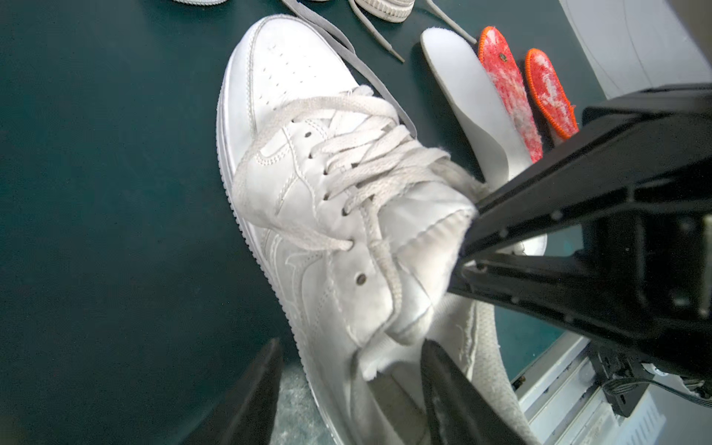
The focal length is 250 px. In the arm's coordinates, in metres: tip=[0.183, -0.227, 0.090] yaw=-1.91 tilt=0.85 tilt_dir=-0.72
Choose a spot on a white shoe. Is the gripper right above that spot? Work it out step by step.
White shoe: at (352, 220)
Where the gripper would land: (354, 358)
Error right in the image ≈ -0.005 m
Error up in the image ≈ 0.049 m
Image right, in the arm's axes = (cos(yaw), sin(yaw)) = (cos(-1.91), sin(-1.91)) = (-0.333, -0.943)
Image up, in the arm's axes = (-sin(yaw), cos(yaw)) = (0.943, -0.333)
Move = error right × image right + error up × image up = -0.005 × (-0.333, -0.943) + 0.049 × (0.943, -0.333) = (0.048, -0.012) m
Goal = tip + move = (0.183, -0.227) + (0.048, -0.012) = (0.231, -0.239) m
Distance to move = √(0.048² + (-0.012)²) = 0.049 m
Lined up (within 0.02 m)? 0.049 ≥ 0.02, so no
